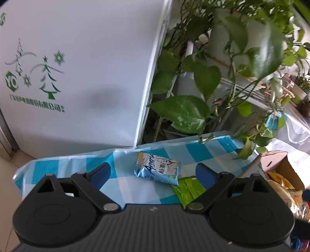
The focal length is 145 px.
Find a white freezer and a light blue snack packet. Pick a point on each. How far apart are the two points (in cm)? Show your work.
White freezer: at (87, 68), depth ≈ 18.6 cm
Light blue snack packet: at (158, 171), depth ≈ 23.2 cm
Gap across the image ≈ 19.3 cm
Depth gap = 23.2 − 18.6 = 4.6 cm
Straight-line distance = √(gap across the image² + depth gap²) = √(19.3² + 4.6²) = 19.8 cm
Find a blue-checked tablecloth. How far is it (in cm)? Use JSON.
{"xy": [193, 153], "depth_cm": 31.9}
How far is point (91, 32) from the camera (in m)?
0.149
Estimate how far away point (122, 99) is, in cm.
21.9
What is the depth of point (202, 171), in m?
0.121
